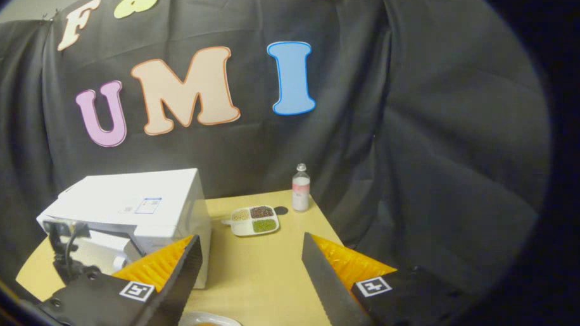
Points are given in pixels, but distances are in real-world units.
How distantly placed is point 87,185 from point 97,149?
0.330 meters

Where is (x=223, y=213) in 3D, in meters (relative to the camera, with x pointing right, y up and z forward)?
(-0.239, -0.217, 0.704)

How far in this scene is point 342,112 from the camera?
73.2 centimetres

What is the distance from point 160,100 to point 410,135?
36.48 inches

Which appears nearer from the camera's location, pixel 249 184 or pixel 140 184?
pixel 140 184

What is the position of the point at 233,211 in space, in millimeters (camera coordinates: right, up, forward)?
(-199, -205, 703)

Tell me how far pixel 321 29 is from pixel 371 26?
22.5cm

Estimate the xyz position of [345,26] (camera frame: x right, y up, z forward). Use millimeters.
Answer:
(248, 572, 585)

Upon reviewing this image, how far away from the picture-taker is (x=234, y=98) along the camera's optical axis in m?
0.629

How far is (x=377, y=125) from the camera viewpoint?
798 millimetres

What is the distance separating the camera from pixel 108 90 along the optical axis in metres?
0.484

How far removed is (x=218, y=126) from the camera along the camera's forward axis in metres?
0.661

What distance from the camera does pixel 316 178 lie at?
0.849 meters

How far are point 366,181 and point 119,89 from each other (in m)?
1.138

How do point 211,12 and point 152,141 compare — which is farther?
point 152,141

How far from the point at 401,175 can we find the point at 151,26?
3.839 feet

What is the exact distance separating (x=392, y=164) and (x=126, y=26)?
1.249 m

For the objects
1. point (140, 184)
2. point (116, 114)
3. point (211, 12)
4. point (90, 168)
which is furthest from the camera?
point (90, 168)

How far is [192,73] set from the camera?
551mm

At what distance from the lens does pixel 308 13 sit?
1.778 feet

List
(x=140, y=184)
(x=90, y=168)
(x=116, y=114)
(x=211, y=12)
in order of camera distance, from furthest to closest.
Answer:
1. (x=90, y=168)
2. (x=116, y=114)
3. (x=211, y=12)
4. (x=140, y=184)

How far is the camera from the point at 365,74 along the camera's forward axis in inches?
26.83
